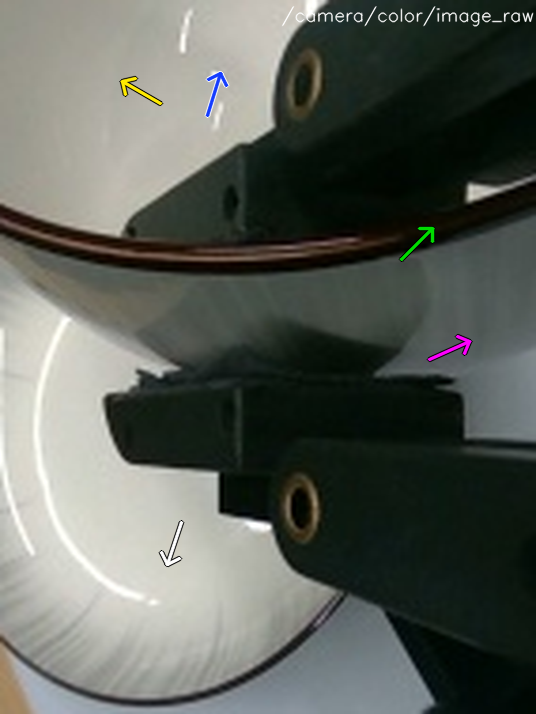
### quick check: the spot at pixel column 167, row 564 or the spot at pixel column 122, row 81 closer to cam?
The spot at pixel column 122, row 81

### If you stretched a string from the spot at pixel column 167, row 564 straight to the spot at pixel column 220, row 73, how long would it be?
6.4 inches

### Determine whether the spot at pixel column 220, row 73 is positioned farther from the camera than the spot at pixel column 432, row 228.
Yep

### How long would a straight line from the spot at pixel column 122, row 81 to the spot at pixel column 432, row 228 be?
2.9 inches

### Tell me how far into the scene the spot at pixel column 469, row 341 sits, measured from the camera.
3.7 inches

